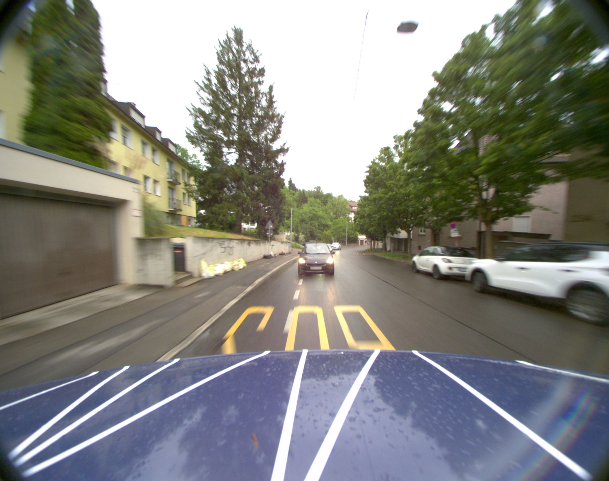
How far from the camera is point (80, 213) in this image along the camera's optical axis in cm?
492

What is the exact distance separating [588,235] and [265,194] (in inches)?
830

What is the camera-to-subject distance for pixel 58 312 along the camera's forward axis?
14.2 ft

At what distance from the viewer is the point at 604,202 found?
28.0 ft

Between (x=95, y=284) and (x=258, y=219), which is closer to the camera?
(x=95, y=284)

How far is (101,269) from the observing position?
17.8 feet

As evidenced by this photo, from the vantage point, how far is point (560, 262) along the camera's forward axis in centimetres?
499

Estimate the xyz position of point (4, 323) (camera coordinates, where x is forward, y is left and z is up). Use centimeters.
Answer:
(364, 513, -137)

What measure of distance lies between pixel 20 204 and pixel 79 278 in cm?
184

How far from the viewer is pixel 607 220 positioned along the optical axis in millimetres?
8430

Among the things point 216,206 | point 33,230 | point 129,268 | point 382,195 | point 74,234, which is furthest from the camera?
point 216,206

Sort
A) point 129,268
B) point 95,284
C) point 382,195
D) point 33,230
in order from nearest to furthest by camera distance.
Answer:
point 33,230 < point 95,284 < point 129,268 < point 382,195

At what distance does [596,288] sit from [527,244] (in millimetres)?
12455

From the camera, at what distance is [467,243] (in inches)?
675

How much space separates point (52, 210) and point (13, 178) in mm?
953

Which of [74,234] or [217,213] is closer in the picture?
[74,234]

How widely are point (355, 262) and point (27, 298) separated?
1504 centimetres

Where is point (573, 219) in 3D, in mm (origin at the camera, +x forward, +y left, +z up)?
(9532, -11944, 1031)

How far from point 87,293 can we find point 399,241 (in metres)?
41.8

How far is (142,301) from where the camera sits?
5487 mm

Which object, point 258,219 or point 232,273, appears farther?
point 258,219

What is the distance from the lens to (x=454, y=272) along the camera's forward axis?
842 centimetres

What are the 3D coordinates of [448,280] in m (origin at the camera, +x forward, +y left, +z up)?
(9.93, -6.62, -1.72)
